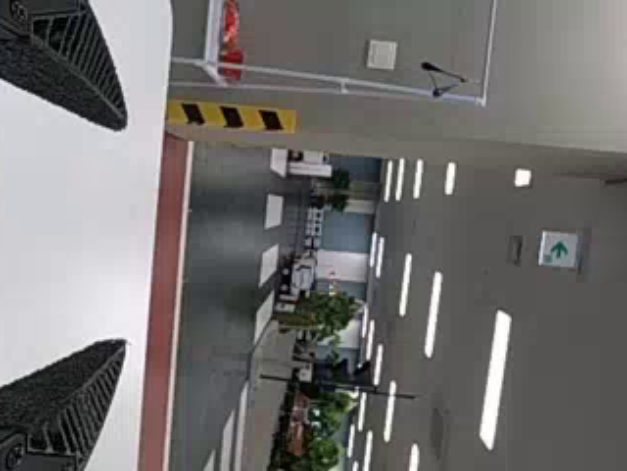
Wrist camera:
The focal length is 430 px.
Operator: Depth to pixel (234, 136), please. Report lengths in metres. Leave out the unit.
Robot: 2.32
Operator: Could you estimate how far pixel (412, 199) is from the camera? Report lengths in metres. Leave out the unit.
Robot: 8.55
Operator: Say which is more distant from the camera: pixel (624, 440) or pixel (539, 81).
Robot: pixel (624, 440)
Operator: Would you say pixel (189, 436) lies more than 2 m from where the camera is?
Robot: Yes
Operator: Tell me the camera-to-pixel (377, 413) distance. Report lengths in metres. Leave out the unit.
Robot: 9.10
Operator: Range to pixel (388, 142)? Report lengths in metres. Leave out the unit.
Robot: 2.10
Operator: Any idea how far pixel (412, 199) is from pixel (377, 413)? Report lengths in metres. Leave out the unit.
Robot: 4.58
